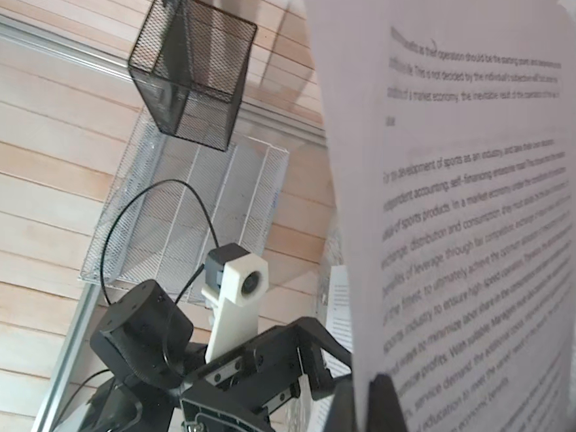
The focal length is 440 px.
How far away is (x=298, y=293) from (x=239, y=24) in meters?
0.626

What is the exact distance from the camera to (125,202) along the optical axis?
0.908 m

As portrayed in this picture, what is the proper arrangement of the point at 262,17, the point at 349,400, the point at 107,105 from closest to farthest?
the point at 349,400
the point at 262,17
the point at 107,105

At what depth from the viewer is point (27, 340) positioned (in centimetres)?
96.9

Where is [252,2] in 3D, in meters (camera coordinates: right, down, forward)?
(-0.051, -0.293, 0.619)

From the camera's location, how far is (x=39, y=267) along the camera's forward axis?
0.976 metres

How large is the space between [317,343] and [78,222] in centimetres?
73.6

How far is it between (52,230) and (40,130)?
19.6cm

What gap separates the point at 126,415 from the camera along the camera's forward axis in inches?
17.84

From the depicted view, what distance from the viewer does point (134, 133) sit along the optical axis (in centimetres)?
85.9

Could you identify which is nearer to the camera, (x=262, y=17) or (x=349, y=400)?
(x=349, y=400)

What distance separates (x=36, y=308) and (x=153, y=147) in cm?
37.1

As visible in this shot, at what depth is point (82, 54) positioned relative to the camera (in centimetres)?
97.8

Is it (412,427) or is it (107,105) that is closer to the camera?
(412,427)

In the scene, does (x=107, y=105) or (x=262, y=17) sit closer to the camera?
(x=262, y=17)

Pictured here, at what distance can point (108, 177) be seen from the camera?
998mm

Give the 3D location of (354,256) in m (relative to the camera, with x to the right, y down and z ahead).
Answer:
(0.013, 0.007, 0.081)

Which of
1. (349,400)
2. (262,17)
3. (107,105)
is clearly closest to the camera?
(349,400)

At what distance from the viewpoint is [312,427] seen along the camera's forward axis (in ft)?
2.417

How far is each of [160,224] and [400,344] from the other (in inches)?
35.71

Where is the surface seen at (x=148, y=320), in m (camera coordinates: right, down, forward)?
(-0.119, 0.083, 0.430)

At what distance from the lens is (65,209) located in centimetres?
98.5

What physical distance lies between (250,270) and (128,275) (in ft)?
2.114
